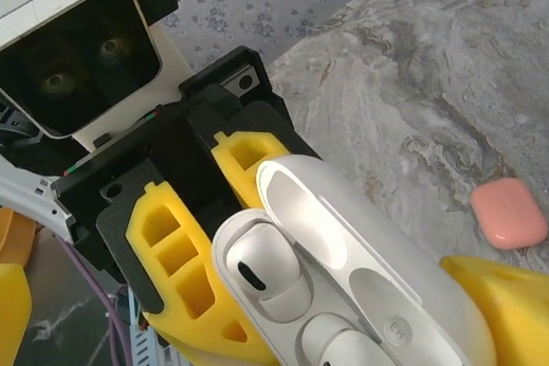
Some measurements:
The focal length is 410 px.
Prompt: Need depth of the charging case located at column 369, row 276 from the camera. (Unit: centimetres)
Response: Roughly 7.5 centimetres

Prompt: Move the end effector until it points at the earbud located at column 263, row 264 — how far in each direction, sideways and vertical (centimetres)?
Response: 0.7 centimetres right; 0.3 centimetres up

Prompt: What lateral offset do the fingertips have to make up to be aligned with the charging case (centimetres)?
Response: 2.5 centimetres right

